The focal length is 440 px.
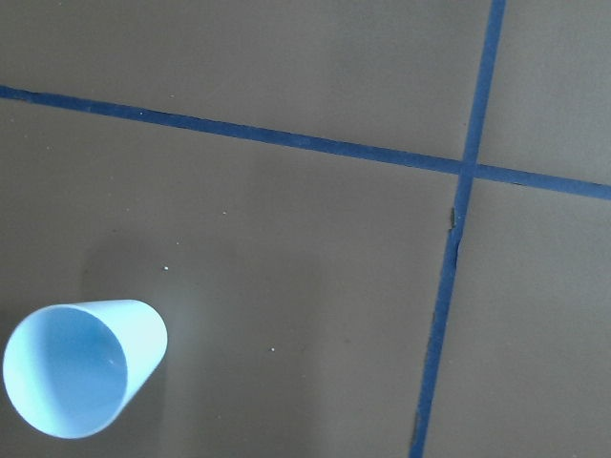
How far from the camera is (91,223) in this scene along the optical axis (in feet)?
1.109

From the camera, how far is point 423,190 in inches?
12.58

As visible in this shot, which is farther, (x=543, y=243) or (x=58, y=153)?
(x=58, y=153)

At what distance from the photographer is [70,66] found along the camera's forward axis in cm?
33.9

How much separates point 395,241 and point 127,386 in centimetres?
19.8

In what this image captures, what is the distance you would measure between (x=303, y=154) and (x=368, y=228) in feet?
0.240

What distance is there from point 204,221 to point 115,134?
9.7cm

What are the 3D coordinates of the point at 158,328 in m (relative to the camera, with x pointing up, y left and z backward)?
(-0.072, 0.106, -0.314)

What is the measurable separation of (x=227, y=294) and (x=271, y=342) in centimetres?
4.8

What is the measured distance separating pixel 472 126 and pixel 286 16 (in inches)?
6.20

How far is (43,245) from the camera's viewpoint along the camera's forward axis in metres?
0.341

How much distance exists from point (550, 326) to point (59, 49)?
1.378 feet

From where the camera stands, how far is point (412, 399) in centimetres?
32.1

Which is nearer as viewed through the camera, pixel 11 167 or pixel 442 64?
pixel 442 64

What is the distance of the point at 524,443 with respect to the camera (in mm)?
315

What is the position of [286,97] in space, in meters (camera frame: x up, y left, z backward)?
(0.096, 0.015, -0.327)

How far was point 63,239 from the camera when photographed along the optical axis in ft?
1.114

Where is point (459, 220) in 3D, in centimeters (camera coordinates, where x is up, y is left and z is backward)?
(0.5, -11.0, -31.8)

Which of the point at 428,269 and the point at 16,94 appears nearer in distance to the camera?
the point at 428,269

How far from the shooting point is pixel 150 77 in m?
0.334

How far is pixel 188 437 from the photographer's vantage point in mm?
333
